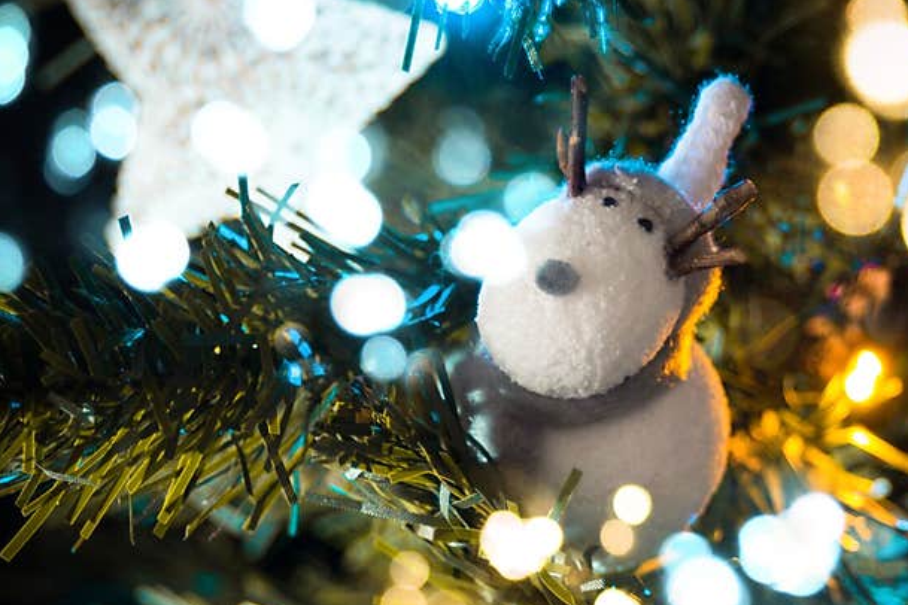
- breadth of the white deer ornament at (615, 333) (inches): 2
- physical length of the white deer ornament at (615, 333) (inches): 4
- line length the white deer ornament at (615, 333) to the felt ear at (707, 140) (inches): 2
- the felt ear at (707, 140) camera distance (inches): 13
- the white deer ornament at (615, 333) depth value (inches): 12
